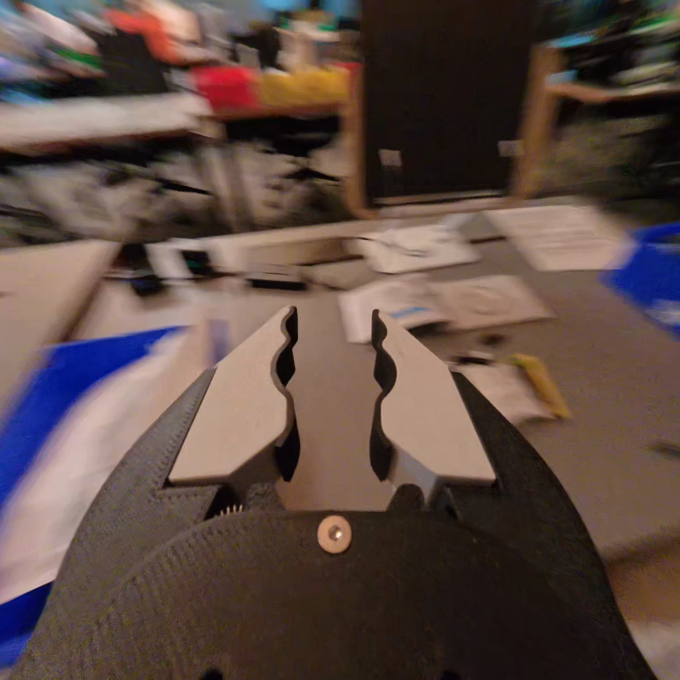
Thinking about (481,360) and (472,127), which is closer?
(481,360)

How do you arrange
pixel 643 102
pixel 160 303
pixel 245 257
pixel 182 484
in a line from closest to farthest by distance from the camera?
pixel 182 484 → pixel 160 303 → pixel 245 257 → pixel 643 102

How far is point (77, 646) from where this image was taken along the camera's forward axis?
40mm

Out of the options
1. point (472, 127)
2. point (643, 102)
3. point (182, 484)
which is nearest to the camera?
point (182, 484)

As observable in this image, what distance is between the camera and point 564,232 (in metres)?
0.704

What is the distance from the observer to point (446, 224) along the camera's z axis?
0.740 meters

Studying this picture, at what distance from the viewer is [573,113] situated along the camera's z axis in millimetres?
3737

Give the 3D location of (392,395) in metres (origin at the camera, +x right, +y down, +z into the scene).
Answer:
(0.015, 0.017, 0.085)

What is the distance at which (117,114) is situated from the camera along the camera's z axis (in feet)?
5.034

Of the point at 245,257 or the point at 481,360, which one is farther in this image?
the point at 245,257

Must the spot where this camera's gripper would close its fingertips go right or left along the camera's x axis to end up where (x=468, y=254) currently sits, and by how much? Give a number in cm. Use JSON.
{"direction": "right", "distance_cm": 29.1}

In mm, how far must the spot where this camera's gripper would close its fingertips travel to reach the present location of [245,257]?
589

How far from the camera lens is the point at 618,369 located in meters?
0.446

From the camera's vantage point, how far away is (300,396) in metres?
0.425

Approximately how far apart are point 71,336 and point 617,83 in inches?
120.26

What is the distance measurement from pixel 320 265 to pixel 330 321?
7.02 inches

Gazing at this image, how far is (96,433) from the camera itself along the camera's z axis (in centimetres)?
27.0

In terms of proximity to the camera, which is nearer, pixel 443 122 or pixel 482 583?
pixel 482 583

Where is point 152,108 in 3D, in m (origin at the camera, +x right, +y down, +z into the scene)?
(-1.058, -1.304, 1.610)

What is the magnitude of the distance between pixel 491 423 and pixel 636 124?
5687mm

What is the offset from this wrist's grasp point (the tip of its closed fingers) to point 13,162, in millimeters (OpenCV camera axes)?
(-1655, -887, 1293)

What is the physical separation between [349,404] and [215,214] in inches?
95.68

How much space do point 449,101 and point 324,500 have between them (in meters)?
0.612

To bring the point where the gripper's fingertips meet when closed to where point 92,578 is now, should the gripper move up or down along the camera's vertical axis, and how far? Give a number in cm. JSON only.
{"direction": "down", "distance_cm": 5.4}

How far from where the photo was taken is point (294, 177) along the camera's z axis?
2.353m

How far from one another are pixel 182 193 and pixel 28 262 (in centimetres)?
230.2

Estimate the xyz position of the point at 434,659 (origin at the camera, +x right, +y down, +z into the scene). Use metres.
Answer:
(0.013, 0.043, 0.038)
